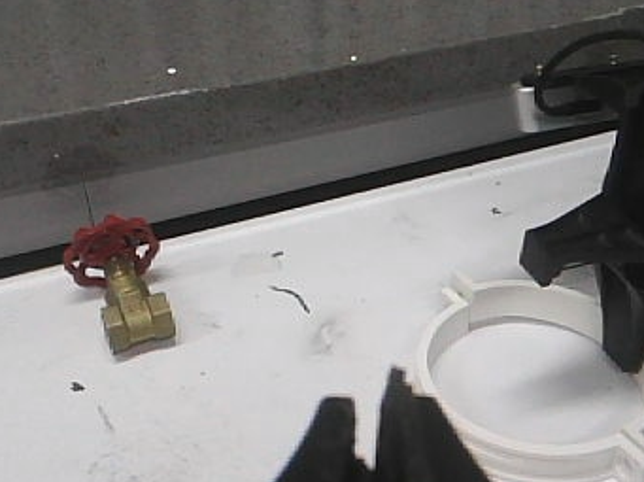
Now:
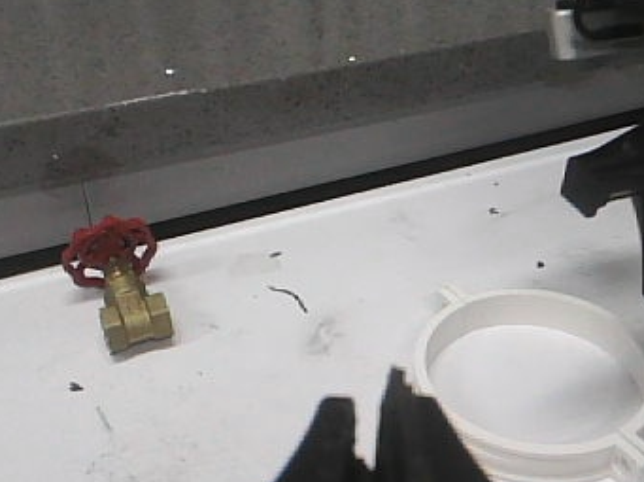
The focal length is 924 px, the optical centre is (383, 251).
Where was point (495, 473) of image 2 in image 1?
[496, 473]
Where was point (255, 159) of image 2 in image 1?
[257, 159]
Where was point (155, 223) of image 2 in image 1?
[157, 223]
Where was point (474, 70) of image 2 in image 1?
[476, 70]
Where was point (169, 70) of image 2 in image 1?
[170, 70]
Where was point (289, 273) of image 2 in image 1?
[291, 272]
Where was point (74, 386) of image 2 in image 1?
[76, 386]
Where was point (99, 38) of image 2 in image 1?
[100, 37]
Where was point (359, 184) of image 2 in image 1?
[361, 183]
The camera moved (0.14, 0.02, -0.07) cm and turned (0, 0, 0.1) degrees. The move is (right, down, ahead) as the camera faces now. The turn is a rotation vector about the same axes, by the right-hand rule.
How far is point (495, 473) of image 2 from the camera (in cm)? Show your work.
In image 1: (496, 473)
Lens distortion: small
With the camera's turn undone = (496, 473) rotated by (0, 0, -0.1) degrees = (496, 473)
Shift in x = 496 - 495 = 1 px, too small to triangulate
Depth ~ 42.2 cm
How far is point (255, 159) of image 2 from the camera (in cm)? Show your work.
In image 1: (257, 159)
Lens distortion: small
With the camera's turn undone = (257, 159) rotated by (0, 0, -0.1) degrees = (257, 159)
Shift in x = 257 - 255 = 2 px, too small to triangulate
Depth ~ 58.7 cm
